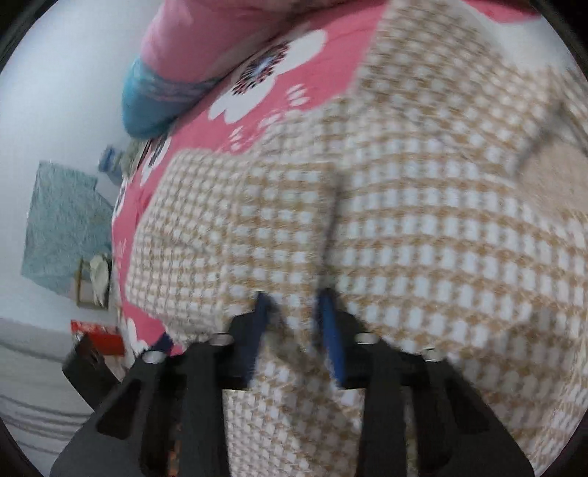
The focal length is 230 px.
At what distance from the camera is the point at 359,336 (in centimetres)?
7.7

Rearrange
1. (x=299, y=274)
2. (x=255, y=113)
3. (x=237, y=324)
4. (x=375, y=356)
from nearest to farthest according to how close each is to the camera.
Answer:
(x=375, y=356) < (x=237, y=324) < (x=299, y=274) < (x=255, y=113)

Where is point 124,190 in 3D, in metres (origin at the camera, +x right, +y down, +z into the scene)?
(-0.712, -0.222, 0.751)

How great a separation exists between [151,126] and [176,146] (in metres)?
0.236

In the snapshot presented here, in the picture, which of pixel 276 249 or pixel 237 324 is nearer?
pixel 237 324

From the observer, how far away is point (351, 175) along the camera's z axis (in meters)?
0.114

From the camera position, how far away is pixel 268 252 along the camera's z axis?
11.9cm

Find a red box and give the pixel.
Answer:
(103,337)

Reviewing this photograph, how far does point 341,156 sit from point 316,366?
0.370 feet

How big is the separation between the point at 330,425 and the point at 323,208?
11.0 centimetres

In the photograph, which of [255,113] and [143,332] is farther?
[143,332]

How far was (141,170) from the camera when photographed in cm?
62.0

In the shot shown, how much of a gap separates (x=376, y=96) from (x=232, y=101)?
271 millimetres

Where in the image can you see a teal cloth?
(62,228)

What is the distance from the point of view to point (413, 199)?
0.293 ft

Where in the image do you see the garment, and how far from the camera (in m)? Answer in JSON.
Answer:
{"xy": [422, 219], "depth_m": 0.085}

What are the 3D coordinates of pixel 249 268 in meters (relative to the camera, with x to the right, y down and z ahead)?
(-0.023, 0.014, 0.121)

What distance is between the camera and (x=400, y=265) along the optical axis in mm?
87

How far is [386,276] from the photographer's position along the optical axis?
3.57 inches

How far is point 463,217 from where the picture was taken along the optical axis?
0.240 feet
